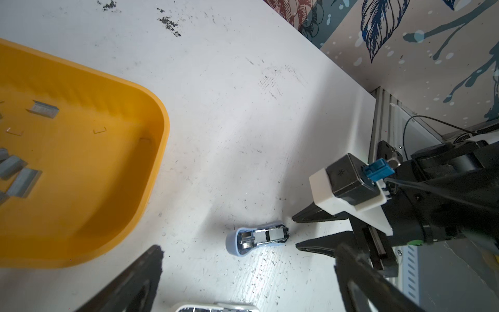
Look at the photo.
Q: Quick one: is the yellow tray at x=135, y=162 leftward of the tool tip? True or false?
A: true
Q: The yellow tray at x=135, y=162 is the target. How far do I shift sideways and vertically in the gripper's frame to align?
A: Shift 140 mm to the left and 22 mm down.
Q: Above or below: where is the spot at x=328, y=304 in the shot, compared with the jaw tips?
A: The spot at x=328, y=304 appears below the jaw tips in the shot.
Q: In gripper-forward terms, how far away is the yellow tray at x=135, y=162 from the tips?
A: Around 133 mm to go.
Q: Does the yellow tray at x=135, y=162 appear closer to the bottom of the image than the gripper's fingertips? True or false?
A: False.
